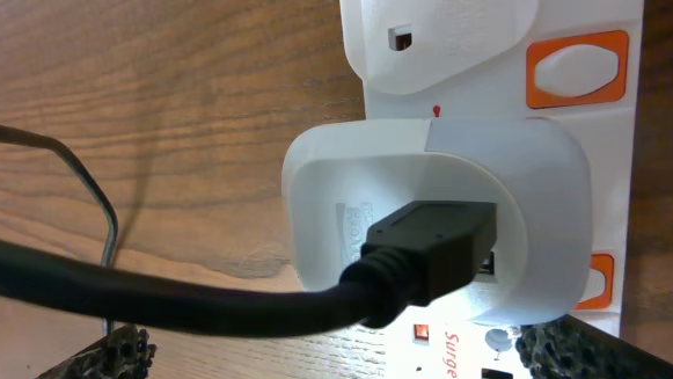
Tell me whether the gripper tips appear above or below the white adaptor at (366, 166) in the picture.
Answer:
below
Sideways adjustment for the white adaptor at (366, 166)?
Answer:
right by 10 millimeters
